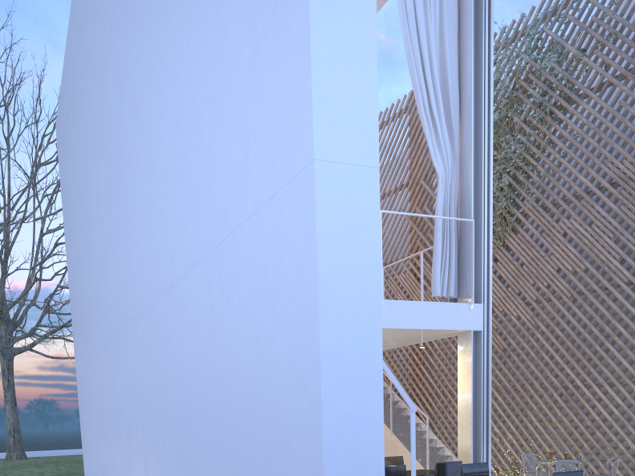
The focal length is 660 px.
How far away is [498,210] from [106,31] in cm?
365

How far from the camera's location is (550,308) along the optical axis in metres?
6.05

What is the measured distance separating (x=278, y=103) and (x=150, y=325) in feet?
6.99

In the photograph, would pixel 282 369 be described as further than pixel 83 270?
No

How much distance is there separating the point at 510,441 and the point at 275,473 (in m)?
6.77

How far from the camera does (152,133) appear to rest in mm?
3796

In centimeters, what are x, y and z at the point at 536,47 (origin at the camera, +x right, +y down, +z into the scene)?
(189, -150, 680)

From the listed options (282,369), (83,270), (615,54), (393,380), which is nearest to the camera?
(282,369)

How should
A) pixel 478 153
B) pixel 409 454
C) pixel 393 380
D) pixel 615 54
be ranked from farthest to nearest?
pixel 409 454 → pixel 615 54 → pixel 478 153 → pixel 393 380

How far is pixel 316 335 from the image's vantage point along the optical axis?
1813 millimetres

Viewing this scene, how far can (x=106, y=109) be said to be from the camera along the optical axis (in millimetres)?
5264

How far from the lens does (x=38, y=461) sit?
12186 mm

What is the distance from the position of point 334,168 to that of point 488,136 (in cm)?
295

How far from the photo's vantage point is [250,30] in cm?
241

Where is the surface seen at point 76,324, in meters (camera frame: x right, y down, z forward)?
(-2.89, 0.97, 8.15)

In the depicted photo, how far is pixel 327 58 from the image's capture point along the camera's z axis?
1982 mm

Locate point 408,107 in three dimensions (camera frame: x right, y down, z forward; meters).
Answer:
(1.00, -1.32, 8.43)

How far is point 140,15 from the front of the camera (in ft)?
13.3

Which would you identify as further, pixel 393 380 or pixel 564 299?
pixel 564 299

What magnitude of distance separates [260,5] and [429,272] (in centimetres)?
547

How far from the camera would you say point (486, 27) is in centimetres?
479

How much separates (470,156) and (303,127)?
2781 millimetres

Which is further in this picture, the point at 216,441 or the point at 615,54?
the point at 615,54
